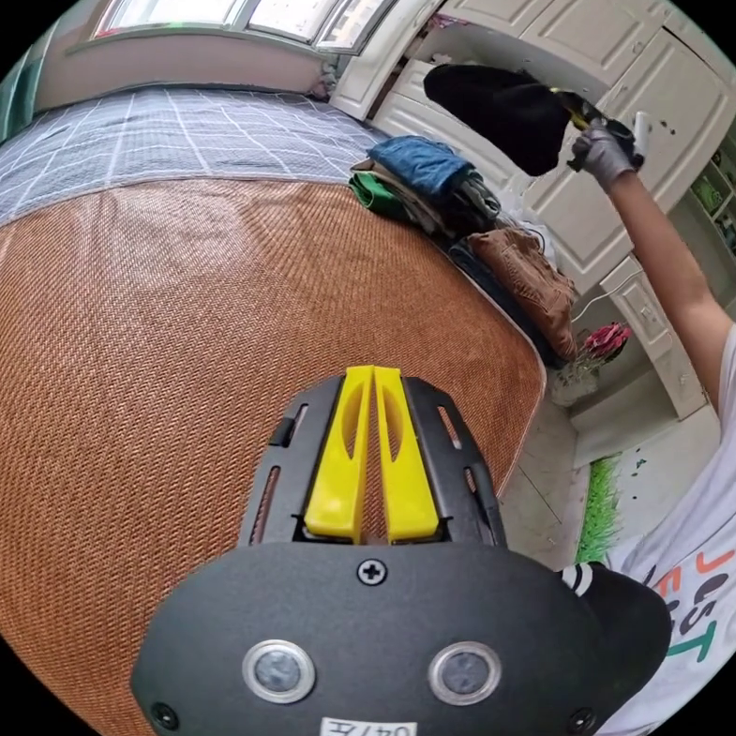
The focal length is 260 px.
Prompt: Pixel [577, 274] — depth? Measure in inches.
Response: 43.8

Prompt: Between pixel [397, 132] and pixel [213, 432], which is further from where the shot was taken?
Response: pixel [397, 132]

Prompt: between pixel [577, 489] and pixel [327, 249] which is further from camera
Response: pixel [577, 489]

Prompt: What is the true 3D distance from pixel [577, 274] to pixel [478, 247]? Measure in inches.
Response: 39.6

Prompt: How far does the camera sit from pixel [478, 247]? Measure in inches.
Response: 24.0

